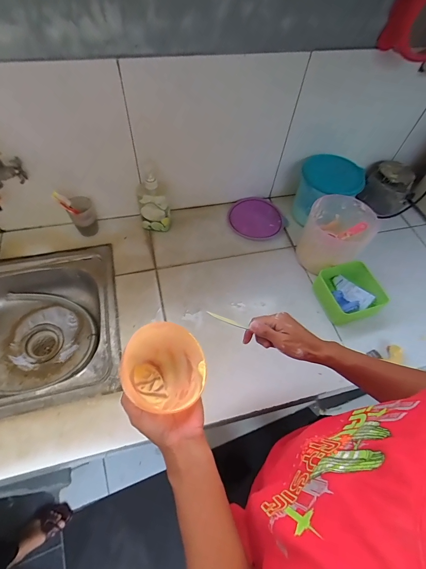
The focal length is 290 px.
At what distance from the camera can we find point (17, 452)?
1.727 feet

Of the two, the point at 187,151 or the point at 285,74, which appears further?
the point at 187,151

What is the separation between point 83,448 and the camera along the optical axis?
0.54m

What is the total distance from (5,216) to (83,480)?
109.5 centimetres

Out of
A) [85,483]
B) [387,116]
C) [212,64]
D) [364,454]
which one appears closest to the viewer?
[364,454]

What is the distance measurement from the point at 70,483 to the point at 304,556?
1306mm

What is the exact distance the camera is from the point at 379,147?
951 mm

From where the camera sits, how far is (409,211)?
0.89m

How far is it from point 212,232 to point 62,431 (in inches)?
22.69

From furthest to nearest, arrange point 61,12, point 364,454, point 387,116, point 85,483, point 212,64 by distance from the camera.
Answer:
point 85,483 > point 387,116 > point 212,64 > point 61,12 > point 364,454

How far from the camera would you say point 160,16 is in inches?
21.24

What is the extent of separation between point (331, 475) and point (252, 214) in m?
0.71

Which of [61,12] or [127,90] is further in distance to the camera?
[127,90]

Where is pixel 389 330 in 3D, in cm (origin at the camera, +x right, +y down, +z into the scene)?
(44.1, 11.4, 72.4)

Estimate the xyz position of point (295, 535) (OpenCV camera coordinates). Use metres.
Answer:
(0.069, 0.208, 0.240)

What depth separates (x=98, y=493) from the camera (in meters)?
1.22

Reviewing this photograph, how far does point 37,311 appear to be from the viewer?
2.647 feet

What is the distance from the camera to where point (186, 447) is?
1.183 ft

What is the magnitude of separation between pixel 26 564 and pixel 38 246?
1.10 m

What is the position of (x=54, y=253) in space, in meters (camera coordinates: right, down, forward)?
(-0.427, -0.084, 0.783)

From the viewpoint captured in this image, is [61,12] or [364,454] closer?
[364,454]

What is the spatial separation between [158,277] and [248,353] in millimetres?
303

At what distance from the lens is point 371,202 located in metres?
0.87
